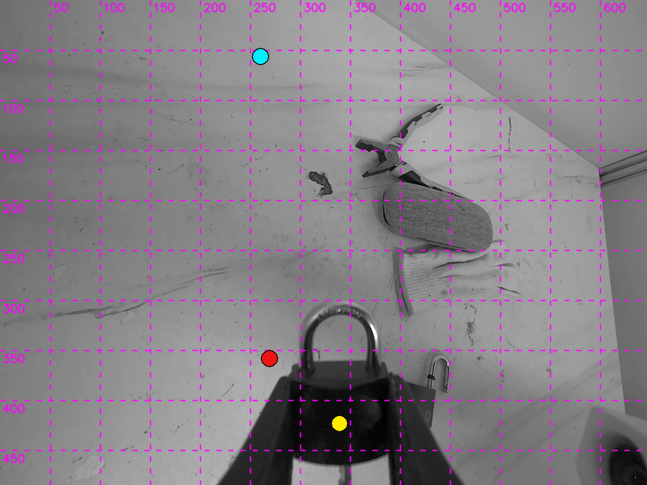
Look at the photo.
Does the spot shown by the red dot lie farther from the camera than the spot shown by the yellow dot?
yes
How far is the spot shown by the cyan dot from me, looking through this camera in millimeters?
about 310 mm
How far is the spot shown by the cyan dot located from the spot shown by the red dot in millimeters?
about 300 mm
